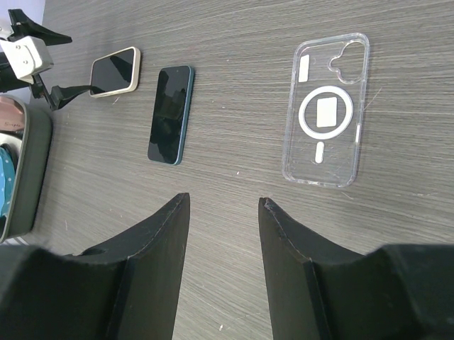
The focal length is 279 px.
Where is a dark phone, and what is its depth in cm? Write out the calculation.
Position in the image: (170, 115)
Opposite edges: (164, 162), (177, 66)
Size in pixels = √((177 − 164)² + (162 − 66)²) = 97 px
True size ≈ 14.3 cm
Distance = focal length × true size ÷ size in pixels = 279 × 14.3 ÷ 97 = 41.1 cm
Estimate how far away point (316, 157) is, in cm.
29.1
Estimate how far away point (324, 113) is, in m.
0.29
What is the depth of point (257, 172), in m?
0.33
